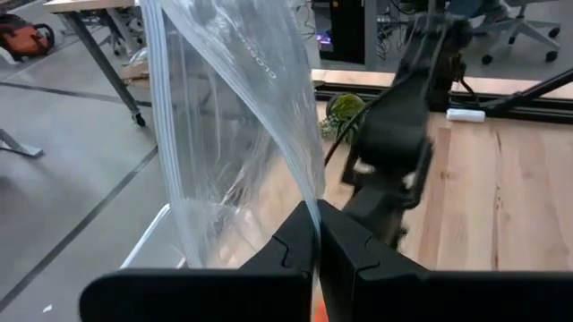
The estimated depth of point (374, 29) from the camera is 2.32 meters.
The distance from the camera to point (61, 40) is 4.66 meters.
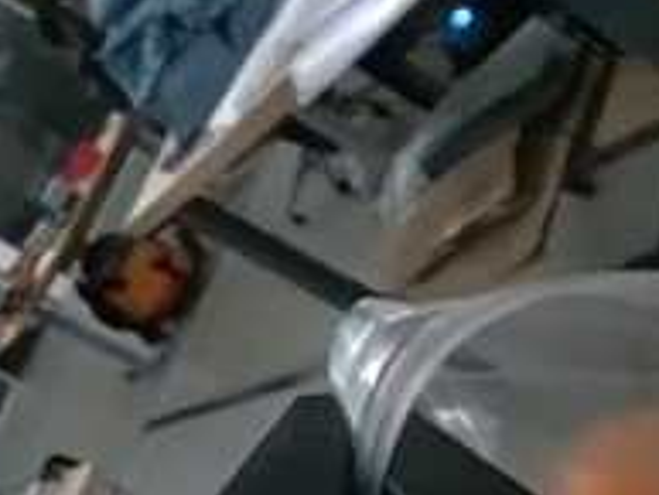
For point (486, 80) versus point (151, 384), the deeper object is point (151, 384).
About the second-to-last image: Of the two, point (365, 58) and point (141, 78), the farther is point (365, 58).
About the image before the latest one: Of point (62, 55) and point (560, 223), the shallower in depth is point (560, 223).
